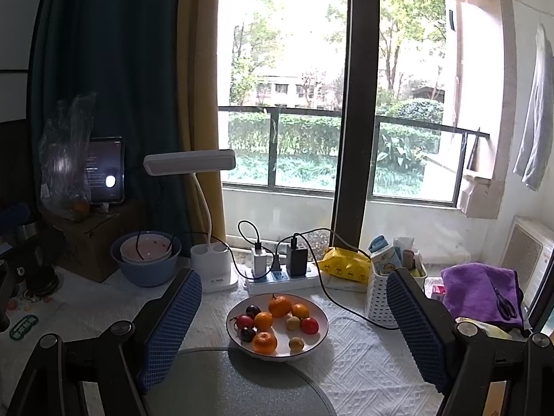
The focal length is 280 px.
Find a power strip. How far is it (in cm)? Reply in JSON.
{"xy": [275, 282], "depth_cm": 58.2}
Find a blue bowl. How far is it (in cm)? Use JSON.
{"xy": [145, 275], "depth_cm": 50.7}
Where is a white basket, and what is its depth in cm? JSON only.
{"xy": [378, 310], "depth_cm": 47.2}
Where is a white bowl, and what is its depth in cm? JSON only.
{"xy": [153, 246], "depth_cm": 59.4}
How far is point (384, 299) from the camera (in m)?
0.464
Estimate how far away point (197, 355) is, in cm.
38.3
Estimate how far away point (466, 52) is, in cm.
158.5
